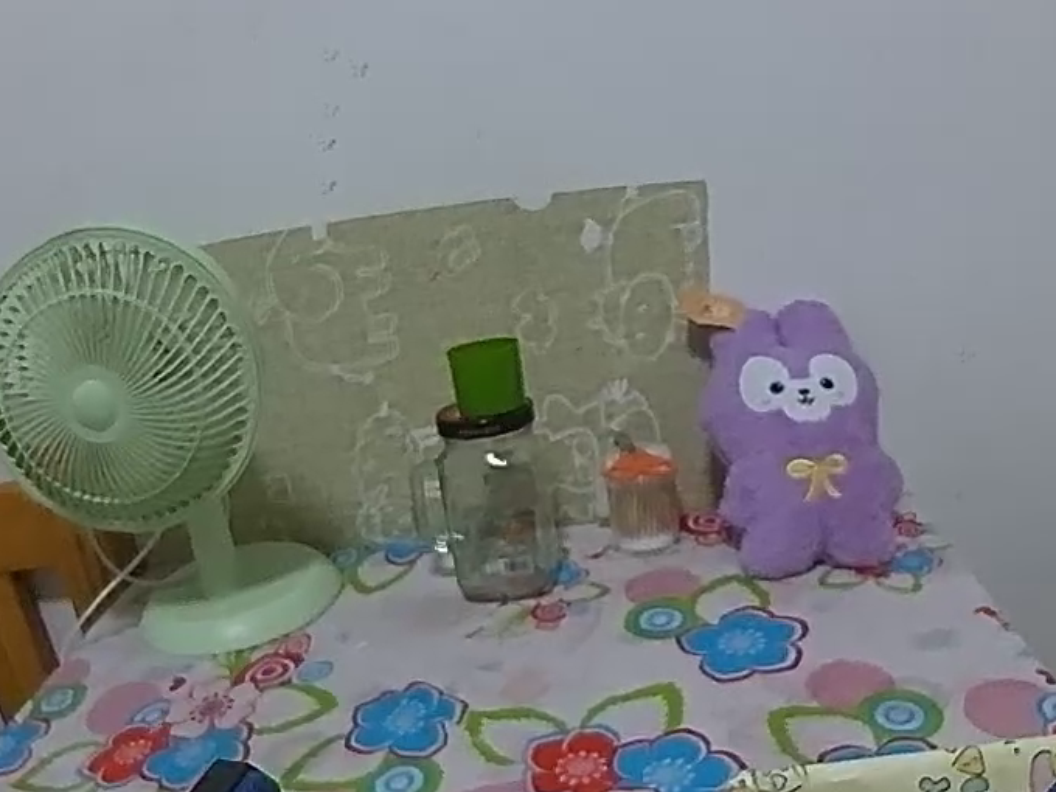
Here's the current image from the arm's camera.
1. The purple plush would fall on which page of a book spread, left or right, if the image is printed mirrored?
left
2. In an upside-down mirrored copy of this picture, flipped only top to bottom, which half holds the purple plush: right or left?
right
